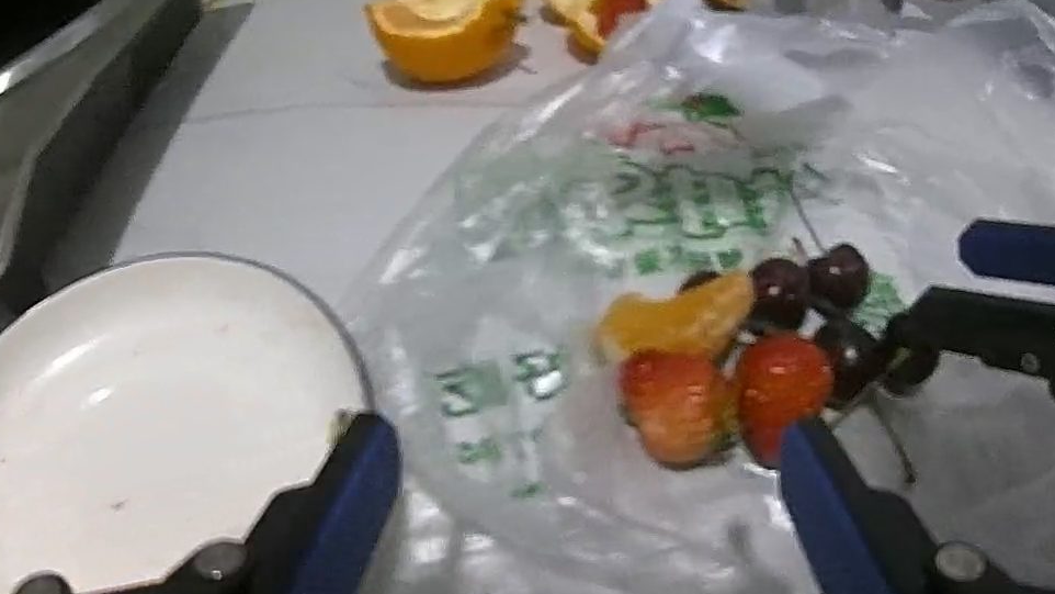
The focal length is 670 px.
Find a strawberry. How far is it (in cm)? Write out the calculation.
Position in the image: (785, 372)
Opposite edges: (741, 430), (813, 344)
Span in pixels = √((813 - 741)² + (430 - 344)²) = 112 px
Actual span ≈ 3.4 cm
Distance = focal length · actual span / span in pixels = 670 · 3.4 / 112 = 20.3 cm
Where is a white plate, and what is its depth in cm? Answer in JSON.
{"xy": [134, 422], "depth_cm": 19.3}
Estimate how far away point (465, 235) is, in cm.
23.1
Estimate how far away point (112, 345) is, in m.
0.211
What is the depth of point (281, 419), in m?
0.198
